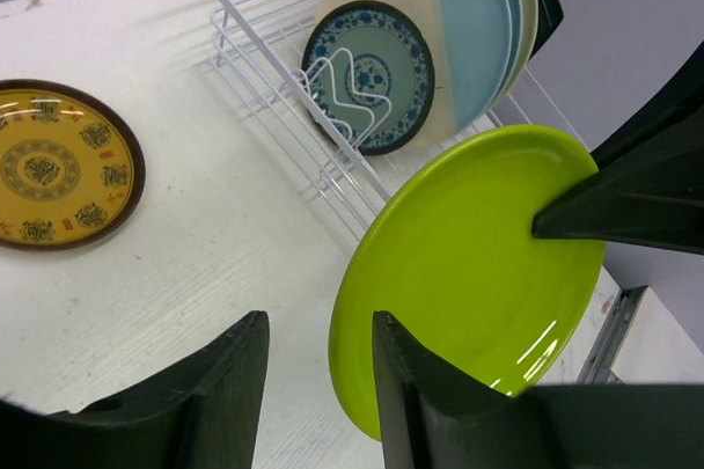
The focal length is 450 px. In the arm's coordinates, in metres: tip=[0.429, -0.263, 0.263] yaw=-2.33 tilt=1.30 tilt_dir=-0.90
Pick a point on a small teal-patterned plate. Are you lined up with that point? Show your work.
Small teal-patterned plate: at (391, 56)
Spot straight below the gripper: (187, 397)
Offset right in the image ≈ 0.139 m
Offset up in the image ≈ 0.322 m
Image right, in the arm's axes = (cos(yaw), sin(yaw)) = (cos(-2.33), sin(-2.33)) = (-0.688, -0.725)
Image up, in the arm's axes = (-sin(yaw), cos(yaw)) = (0.725, -0.688)
Move = offset right · image right + offset up · image up = 0.139 · (-0.688, -0.725) + 0.322 · (0.725, -0.688) = (0.138, -0.322) m
Target = tip + move = (0.429, -0.263) + (0.138, -0.322) = (0.567, -0.585) m
Distance to move = √(0.138² + (-0.322)²) = 0.350 m
Lined up (within 0.02 m)? 0.350 ≥ 0.02, so no
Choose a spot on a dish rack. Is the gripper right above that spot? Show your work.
Dish rack: at (257, 70)
Spot straight below the gripper: (187, 397)
Offset right in the image ≈ 0.031 m
Offset up in the image ≈ 0.348 m
Image right, in the arm's axes = (cos(yaw), sin(yaw)) = (cos(-2.33), sin(-2.33)) = (-0.688, -0.725)
Image up, in the arm's axes = (-sin(yaw), cos(yaw)) = (0.725, -0.688)
Move = offset right · image right + offset up · image up = 0.031 · (-0.688, -0.725) + 0.348 · (0.725, -0.688) = (0.231, -0.262) m
Target = tip + move = (0.429, -0.263) + (0.231, -0.262) = (0.660, -0.525) m
Distance to move = √(0.231² + (-0.262)²) = 0.349 m
Lined up (within 0.02 m)? 0.349 ≥ 0.02, so no
